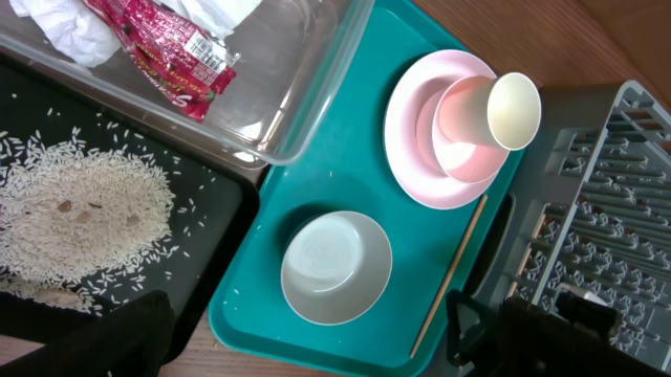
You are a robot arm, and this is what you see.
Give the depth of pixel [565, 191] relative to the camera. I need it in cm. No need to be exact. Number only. 41
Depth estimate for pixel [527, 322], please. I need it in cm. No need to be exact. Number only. 8
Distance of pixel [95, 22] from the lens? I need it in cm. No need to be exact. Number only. 25
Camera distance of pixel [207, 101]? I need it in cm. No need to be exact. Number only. 27
